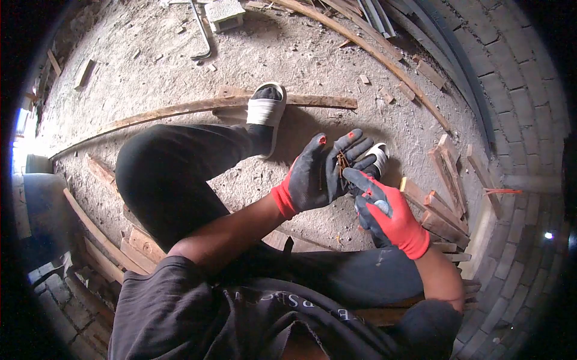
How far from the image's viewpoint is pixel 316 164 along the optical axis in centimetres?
31.1

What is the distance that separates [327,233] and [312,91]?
0.61 metres

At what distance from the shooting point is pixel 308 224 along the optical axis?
2.428 feet

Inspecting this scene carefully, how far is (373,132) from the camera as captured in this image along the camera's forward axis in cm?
76.5

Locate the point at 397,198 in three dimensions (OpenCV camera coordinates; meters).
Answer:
(0.149, 0.026, 0.237)

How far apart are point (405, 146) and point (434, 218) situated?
0.42m

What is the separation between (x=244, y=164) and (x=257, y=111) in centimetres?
21.6

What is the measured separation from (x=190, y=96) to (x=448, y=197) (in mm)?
1475

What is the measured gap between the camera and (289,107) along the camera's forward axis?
700 mm

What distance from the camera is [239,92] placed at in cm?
61.9

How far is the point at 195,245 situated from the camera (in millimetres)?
261

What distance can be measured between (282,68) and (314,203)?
645 millimetres

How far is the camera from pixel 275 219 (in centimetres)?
31.8

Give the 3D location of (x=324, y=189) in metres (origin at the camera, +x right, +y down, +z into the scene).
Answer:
(0.052, 0.016, 0.321)

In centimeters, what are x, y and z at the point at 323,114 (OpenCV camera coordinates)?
(12.1, -27.0, 72.0)

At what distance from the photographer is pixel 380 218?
23.1 centimetres

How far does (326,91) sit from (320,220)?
0.55 meters

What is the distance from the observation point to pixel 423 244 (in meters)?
0.23
